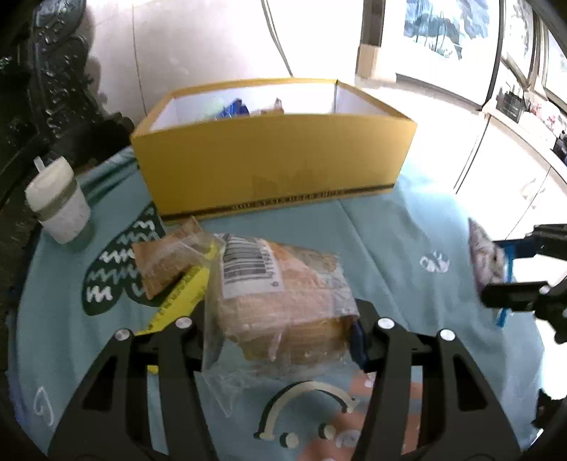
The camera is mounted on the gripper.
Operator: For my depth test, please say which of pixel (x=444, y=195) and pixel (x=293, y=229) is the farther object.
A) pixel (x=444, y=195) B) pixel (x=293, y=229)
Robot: A
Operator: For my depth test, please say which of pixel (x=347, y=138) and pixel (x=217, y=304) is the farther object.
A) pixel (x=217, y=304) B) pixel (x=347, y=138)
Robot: B
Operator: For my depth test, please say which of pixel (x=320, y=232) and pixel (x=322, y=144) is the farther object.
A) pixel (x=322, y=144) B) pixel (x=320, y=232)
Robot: B
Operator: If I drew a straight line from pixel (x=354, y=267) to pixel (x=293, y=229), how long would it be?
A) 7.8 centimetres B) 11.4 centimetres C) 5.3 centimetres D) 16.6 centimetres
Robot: A
